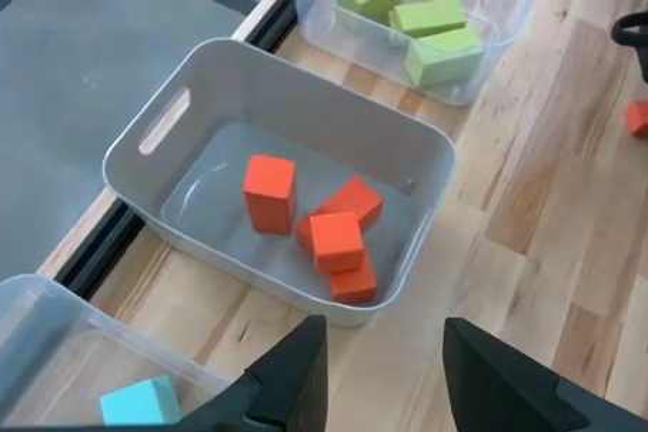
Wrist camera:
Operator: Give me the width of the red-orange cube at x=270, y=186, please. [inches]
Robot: 1.3 inches
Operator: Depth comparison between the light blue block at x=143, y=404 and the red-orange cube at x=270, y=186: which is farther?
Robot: the red-orange cube
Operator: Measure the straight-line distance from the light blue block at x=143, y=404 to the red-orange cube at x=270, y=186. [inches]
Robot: 5.9 inches
